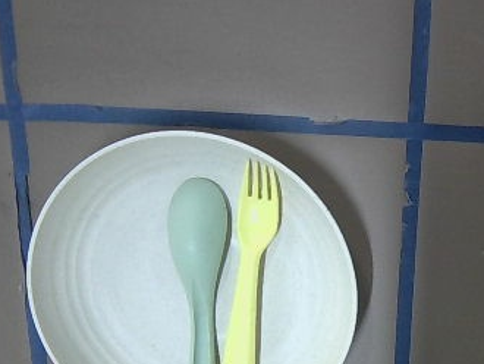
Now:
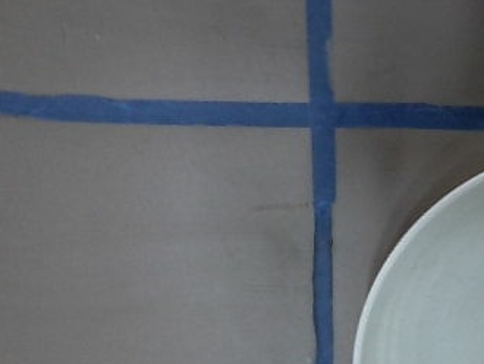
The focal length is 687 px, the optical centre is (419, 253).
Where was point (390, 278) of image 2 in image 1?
[51, 221]
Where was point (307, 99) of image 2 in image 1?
[4, 101]
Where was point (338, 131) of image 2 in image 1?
[27, 123]
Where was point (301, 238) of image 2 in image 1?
[7, 197]
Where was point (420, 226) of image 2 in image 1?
[63, 185]
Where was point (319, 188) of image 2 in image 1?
[16, 162]
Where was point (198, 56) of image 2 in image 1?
out of view
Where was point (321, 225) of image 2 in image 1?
[20, 188]
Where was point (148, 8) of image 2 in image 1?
out of view
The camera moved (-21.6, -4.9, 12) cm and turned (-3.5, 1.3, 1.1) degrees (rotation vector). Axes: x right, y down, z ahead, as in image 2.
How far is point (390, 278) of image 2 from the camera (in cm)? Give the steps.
Match in image 1: (51, 221)
Lens distortion: small
Corrected for the turn = (51, 221) rotated by (3.5, -1.3, -1.1) degrees = (28, 185)
Shift in x = 28 - 390 = -362 px
Pixels from centre = 28 - 419 = -391 px
Depth = (focal length * move right - pixels from centre * move ahead) / shift = (687 * (-21.6) - (-391) * 12) / (-362) = (-14839.2 - (-4692)) / (-362) = -10147.2 / (-362) = 28.0 cm
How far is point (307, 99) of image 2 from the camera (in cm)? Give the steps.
Match in image 1: (4, 101)
Lens distortion: small
Corrected for the turn = (4, 101) rotated by (3.5, -1.3, -1.1) degrees = (-28, 62)
Shift in x = -28 - 307 = -335 px
Pixels from centre = -28 - 419 = -447 px
Depth = (focal length * move right - pixels from centre * move ahead) / shift = (687 * (-21.6) - (-447) * 12) / (-335) = (-14839.2 - (-5364)) / (-335) = -9475.2 / (-335) = 28.3 cm
